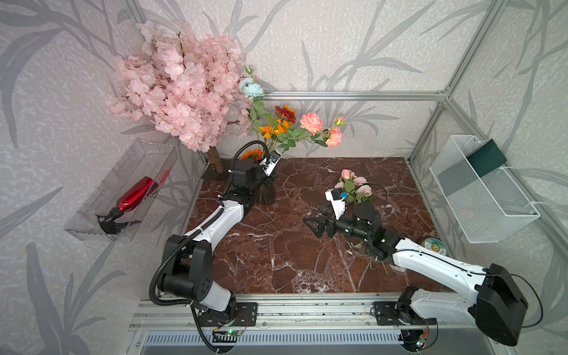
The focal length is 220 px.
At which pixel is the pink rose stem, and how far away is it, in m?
(346, 173), 1.047 m
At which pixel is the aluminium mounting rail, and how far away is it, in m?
(343, 312), 0.766 m
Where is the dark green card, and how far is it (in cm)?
(488, 157), 73.3 cm
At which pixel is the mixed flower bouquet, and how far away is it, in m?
(280, 130), 0.808 m
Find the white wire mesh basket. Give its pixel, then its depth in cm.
(493, 203), 61.4 cm
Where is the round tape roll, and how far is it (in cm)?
(434, 244), 82.8 cm
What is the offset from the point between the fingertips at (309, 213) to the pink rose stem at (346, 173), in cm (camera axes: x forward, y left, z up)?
31.5, -19.2, 14.0
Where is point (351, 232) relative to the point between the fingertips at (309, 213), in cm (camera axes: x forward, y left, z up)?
-8.8, -12.0, -4.2
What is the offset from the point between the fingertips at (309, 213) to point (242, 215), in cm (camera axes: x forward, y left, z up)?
-10.2, 19.8, 1.1
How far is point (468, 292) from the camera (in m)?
0.44
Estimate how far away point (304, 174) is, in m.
1.17
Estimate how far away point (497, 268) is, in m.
0.44
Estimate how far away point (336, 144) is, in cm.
74.6
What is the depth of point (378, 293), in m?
0.81
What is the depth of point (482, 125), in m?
0.81
